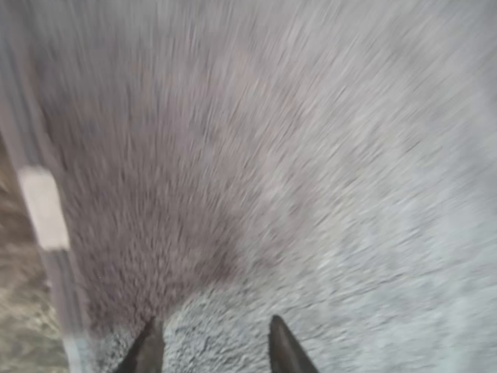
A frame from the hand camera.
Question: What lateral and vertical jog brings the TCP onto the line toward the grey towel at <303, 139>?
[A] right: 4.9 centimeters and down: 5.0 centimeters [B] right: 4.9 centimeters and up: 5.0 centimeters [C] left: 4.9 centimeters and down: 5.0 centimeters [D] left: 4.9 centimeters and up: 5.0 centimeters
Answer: [B] right: 4.9 centimeters and up: 5.0 centimeters

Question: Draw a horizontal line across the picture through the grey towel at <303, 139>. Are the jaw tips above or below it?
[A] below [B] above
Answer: [A] below

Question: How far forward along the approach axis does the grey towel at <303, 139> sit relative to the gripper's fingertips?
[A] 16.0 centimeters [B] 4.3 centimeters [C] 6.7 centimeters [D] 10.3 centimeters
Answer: [C] 6.7 centimeters

